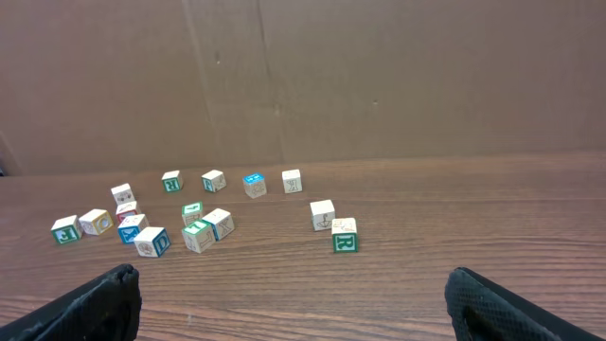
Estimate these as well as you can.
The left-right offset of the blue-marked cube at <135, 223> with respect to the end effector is 246 mm to the left.
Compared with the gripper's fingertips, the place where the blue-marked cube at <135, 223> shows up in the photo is higher.
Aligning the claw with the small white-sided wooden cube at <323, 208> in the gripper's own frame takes 30 mm to the right and 152 mm down.
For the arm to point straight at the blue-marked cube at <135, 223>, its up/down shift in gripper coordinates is 190 mm down.
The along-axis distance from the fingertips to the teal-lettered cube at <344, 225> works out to 243 mm.
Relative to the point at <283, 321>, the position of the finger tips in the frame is higher.
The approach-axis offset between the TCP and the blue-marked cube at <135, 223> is 306 mm.
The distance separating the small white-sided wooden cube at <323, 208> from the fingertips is 327 mm.
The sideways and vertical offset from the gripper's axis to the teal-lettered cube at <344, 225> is 52 mm to the right and 149 mm down.
